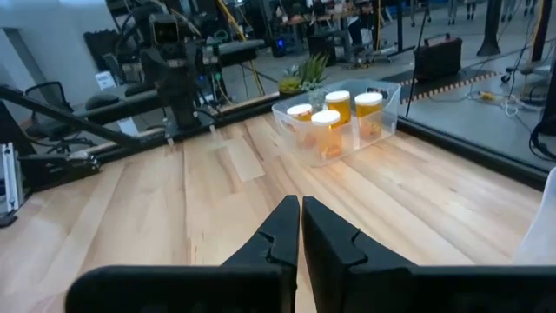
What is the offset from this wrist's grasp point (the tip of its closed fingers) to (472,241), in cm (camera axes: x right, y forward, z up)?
(18.0, 16.1, -6.2)

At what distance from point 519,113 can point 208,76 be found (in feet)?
8.809

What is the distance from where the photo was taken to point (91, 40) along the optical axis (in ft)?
15.176

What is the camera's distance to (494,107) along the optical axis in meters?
2.417

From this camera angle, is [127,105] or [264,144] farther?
[127,105]

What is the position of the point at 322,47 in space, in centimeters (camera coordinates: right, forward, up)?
(84.4, 504.2, 199.2)

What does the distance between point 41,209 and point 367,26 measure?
5330mm

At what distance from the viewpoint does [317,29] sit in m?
5.265

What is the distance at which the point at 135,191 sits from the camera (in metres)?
0.510

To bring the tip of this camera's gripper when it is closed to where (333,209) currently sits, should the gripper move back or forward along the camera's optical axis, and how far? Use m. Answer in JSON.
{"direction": "forward", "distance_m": 0.246}

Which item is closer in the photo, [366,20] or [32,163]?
[32,163]

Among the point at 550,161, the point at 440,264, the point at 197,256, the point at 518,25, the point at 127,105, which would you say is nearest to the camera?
the point at 440,264

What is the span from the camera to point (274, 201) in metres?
0.396

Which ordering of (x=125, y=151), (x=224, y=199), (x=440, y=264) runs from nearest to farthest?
(x=440, y=264) < (x=224, y=199) < (x=125, y=151)

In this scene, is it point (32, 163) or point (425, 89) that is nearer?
point (32, 163)

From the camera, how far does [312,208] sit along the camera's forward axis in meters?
0.092

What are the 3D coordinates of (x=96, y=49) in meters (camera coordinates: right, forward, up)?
(-3.002, 4.684, 1.834)

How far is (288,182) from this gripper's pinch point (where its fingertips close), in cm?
32.3

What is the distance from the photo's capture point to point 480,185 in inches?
13.24

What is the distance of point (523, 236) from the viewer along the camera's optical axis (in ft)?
0.864

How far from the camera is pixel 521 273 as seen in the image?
0.115 feet

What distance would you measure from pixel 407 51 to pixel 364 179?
509.8cm

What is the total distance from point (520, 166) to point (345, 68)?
186.40 inches

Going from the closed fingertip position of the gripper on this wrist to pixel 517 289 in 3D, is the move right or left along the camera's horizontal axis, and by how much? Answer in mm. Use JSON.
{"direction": "right", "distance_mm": 20}

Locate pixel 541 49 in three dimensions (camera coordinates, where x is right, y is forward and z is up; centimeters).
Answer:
(252.5, 265.4, 102.8)

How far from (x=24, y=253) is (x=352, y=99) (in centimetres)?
59.7

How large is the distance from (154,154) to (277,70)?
5069mm
